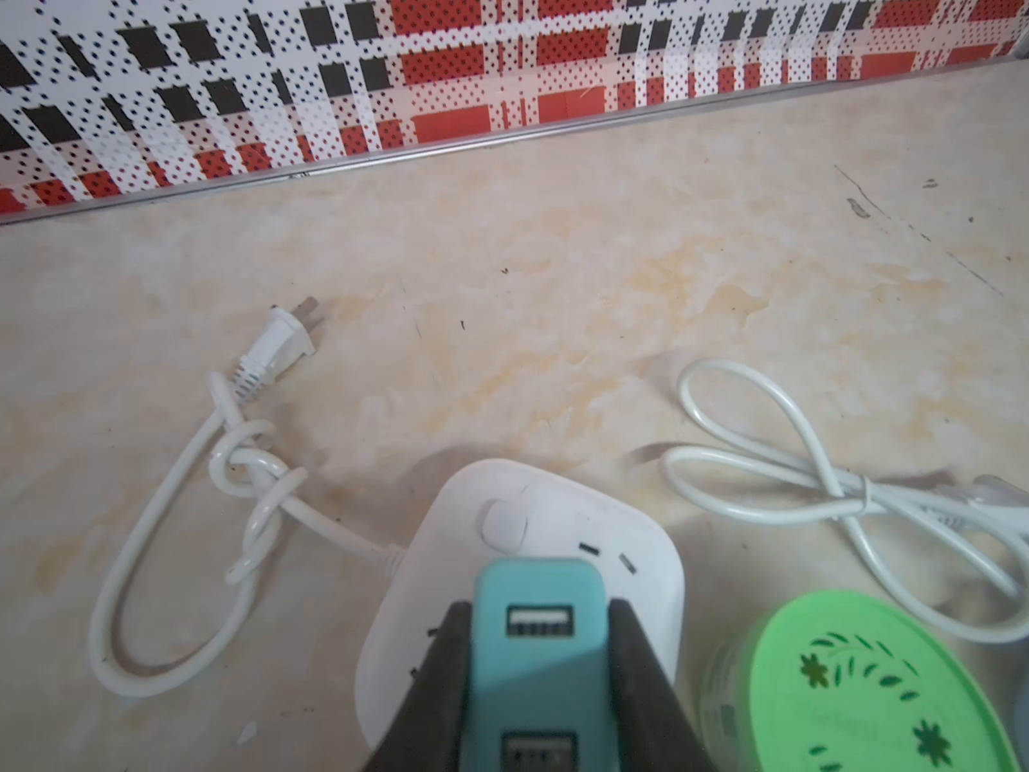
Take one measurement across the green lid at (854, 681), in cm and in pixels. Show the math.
True size ≈ 6.8 cm
Opposite edges: (736, 681), (973, 681)
Size in the image = 973 − 736 = 237 px
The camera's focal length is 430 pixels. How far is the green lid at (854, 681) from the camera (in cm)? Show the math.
Depth = focal length × true size ÷ size in the image = 430 × 6.8 ÷ 237 = 12.3 cm
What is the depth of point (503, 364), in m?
0.23
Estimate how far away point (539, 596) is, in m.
0.08
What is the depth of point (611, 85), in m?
0.41
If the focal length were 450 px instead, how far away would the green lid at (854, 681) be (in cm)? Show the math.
Depth = focal length × true size ÷ size in the image = 450 × 6.8 ÷ 237 = 12.9 cm
